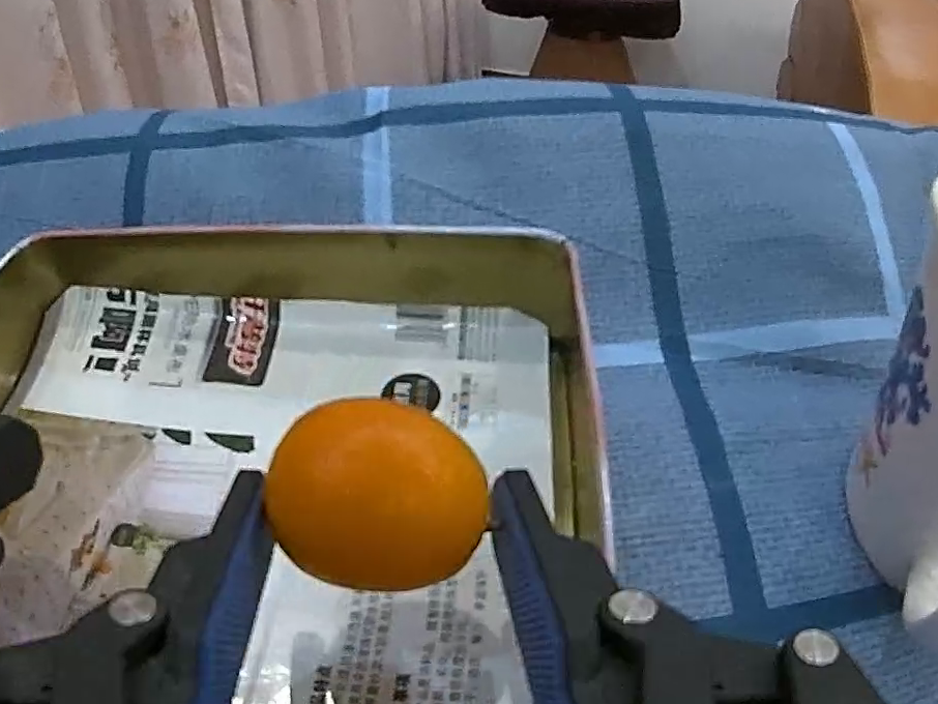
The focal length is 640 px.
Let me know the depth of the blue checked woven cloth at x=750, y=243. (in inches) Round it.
8 inches

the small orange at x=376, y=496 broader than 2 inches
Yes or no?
no

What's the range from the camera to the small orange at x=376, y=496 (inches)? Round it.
4 inches

